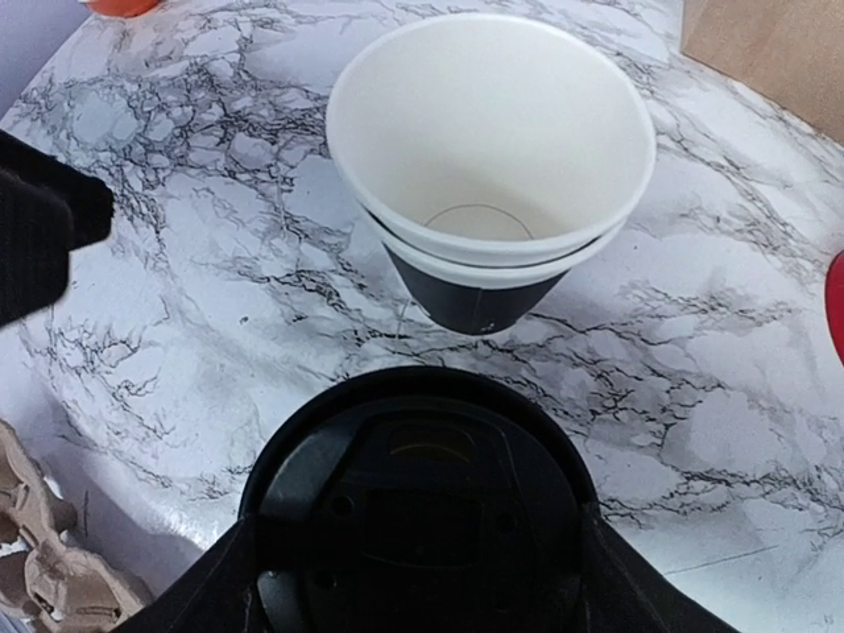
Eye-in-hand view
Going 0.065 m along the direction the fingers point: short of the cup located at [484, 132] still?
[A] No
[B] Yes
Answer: [B]
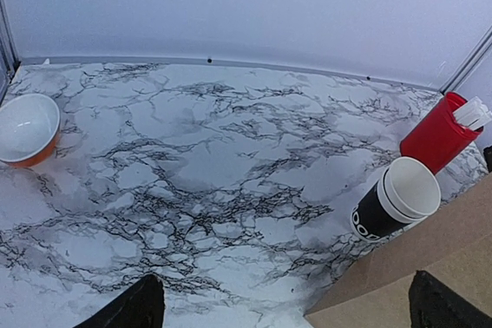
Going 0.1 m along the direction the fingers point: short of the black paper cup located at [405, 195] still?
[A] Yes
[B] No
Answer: [A]
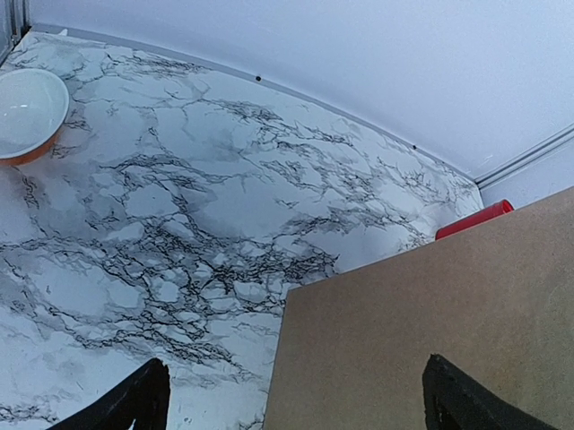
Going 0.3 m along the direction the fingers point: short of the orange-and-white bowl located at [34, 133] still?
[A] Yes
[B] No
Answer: [B]
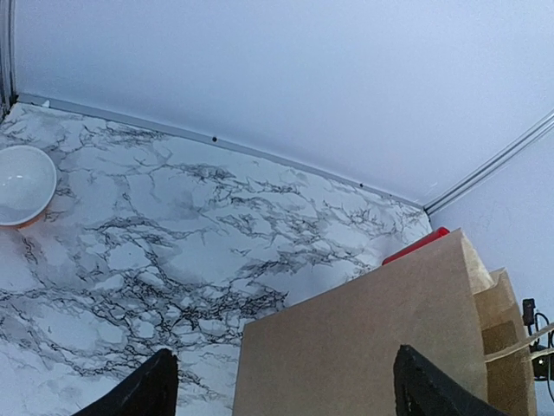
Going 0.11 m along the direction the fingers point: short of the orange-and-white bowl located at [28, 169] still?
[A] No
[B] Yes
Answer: [B]
